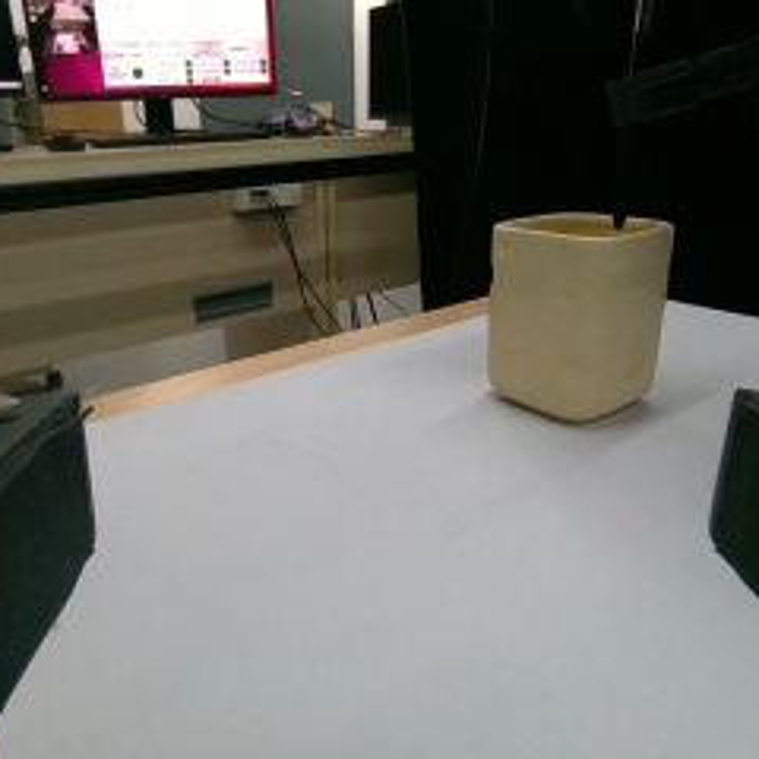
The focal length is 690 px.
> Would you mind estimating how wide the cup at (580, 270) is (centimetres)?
It measures about 9.6cm.
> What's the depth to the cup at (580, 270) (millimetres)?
Roughly 366mm.
